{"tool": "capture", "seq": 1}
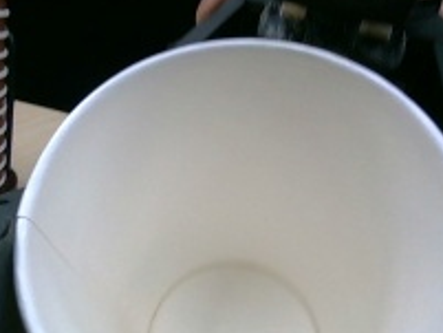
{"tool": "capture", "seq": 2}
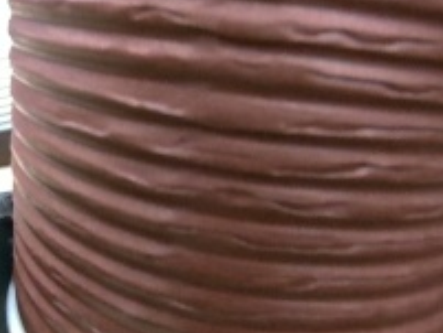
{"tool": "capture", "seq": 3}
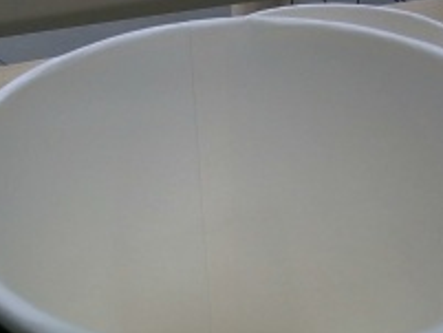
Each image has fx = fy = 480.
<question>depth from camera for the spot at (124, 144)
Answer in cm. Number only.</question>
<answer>10.5</answer>
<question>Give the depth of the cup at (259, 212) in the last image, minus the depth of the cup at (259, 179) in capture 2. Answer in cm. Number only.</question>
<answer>7.6</answer>
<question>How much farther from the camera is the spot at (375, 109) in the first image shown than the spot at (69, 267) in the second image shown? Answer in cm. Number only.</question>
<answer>2.9</answer>
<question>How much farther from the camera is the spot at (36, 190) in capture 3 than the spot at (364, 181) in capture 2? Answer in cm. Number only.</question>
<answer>3.5</answer>
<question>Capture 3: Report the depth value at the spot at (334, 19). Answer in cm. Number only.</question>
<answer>18.3</answer>
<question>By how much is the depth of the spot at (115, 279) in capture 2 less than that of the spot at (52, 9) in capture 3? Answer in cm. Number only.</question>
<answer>139.9</answer>
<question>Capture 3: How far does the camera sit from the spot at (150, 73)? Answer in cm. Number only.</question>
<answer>10.5</answer>
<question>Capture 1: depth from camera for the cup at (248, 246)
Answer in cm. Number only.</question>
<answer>13.1</answer>
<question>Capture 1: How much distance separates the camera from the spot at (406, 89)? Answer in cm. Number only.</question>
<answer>16.3</answer>
